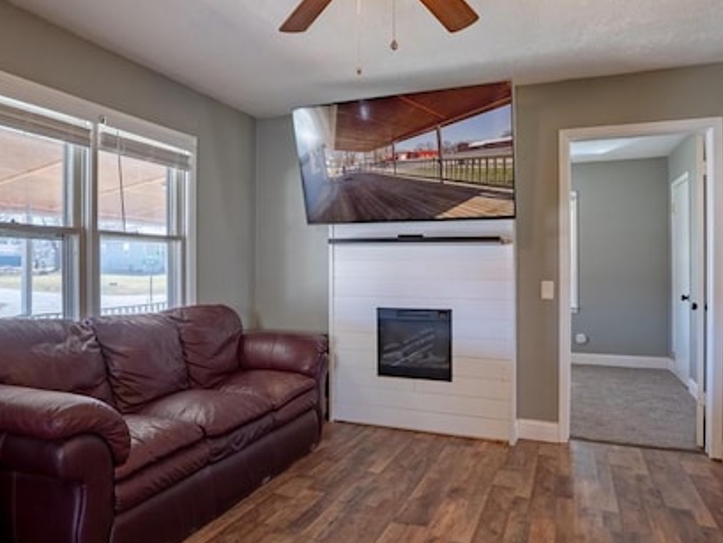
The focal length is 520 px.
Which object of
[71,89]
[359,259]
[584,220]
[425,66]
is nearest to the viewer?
[71,89]

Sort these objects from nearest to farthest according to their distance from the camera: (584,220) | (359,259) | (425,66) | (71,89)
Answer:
(71,89), (425,66), (359,259), (584,220)

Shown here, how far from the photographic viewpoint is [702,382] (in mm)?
3787

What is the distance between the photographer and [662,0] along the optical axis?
2.76 metres

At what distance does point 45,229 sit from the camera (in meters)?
2.82

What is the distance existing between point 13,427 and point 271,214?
3109 millimetres

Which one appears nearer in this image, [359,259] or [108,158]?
[108,158]

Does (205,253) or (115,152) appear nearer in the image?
(115,152)

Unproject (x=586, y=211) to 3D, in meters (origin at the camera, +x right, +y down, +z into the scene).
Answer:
(2.85, -0.76, 6.97)

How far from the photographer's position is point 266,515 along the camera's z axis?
256 cm

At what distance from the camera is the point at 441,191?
12.6 ft

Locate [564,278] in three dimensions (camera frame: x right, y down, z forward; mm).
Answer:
(1445, 58, 3868)

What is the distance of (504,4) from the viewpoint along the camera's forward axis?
9.03ft

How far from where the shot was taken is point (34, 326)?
247cm

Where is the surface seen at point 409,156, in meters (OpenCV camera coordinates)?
(0.33, -0.82, 3.85)

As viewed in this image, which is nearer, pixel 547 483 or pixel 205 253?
pixel 547 483

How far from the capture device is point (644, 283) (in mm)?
6695

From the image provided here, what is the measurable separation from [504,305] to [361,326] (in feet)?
3.69

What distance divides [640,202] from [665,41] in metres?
3.89

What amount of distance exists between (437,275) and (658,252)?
13.2ft

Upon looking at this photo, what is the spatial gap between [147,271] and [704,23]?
3666mm

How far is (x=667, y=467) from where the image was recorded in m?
3.37

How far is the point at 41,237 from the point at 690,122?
4100mm
